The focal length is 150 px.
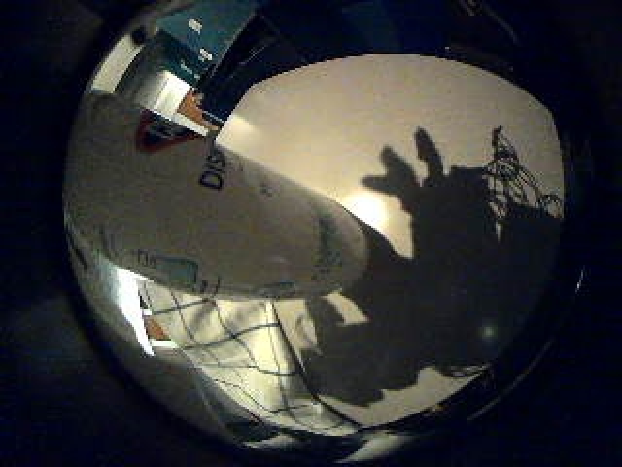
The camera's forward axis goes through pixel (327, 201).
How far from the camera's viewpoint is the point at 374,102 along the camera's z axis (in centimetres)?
13.4

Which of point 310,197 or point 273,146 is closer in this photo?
point 310,197

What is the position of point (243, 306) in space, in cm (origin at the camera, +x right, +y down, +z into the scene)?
(-9.0, 11.7, 11.8)

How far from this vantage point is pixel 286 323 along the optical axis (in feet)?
0.37

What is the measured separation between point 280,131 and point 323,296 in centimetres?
22.1

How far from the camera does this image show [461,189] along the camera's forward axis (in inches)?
3.03

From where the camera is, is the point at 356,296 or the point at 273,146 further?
the point at 273,146

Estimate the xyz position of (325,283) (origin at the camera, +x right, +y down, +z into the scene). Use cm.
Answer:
(-0.1, 4.0, 6.2)

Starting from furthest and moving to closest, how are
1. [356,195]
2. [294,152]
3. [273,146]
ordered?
1. [273,146]
2. [294,152]
3. [356,195]

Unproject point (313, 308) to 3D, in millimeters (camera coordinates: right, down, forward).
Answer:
(-12, 95, 105)

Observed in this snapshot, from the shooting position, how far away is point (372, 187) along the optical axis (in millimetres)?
112

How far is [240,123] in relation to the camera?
0.35 metres

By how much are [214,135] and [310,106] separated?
5.03 metres

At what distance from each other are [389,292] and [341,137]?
0.14 metres

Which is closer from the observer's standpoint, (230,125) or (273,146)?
(273,146)

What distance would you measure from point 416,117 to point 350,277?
0.14 metres

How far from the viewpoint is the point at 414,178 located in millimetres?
97

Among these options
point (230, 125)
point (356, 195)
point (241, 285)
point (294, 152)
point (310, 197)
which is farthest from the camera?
point (230, 125)

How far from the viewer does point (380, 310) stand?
82 mm

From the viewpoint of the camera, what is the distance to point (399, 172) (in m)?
0.10

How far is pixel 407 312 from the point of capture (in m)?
0.07

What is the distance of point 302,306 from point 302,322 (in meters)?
0.02

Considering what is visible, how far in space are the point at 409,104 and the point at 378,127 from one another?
41mm
